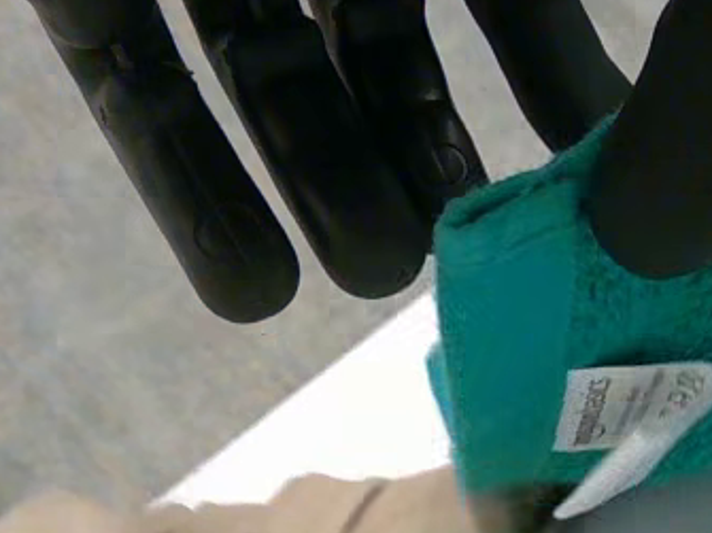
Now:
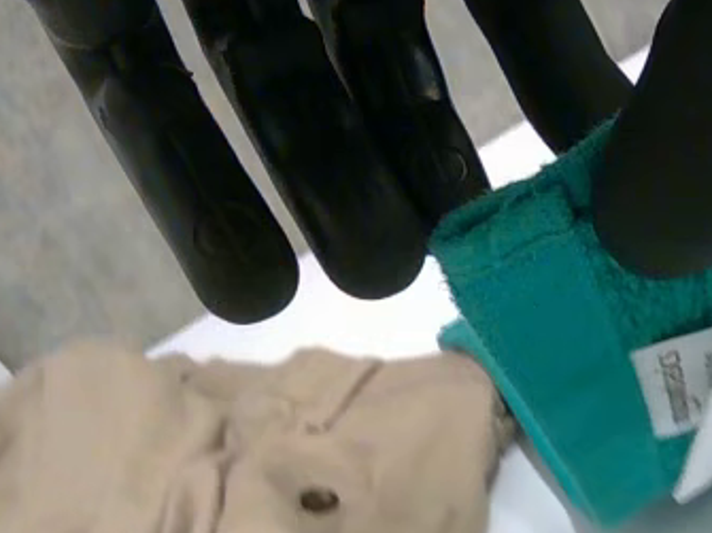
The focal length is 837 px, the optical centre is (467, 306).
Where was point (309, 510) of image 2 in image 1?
out of view
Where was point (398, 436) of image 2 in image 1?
out of view
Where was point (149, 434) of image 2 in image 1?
out of view
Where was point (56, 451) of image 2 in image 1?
out of view
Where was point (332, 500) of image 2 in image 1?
out of view
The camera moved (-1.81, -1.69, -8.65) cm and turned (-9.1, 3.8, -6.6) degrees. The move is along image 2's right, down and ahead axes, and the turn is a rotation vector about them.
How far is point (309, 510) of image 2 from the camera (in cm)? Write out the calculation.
Same point in image 1: out of view, so can't triangulate
Depth by eye ≈ 32.9 cm
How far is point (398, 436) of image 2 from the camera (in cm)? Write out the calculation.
Same point in image 1: out of view, so can't triangulate
Depth by eye ≈ 36.4 cm
